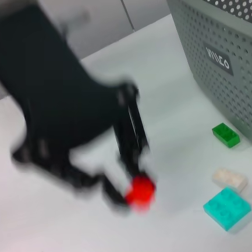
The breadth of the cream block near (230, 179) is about 0.018 m.
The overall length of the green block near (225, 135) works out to 0.033 m.
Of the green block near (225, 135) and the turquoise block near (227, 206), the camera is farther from the green block.
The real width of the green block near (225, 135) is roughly 0.018 m.
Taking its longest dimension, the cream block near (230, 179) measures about 0.036 m.
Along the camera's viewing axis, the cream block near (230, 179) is 0.349 m out.
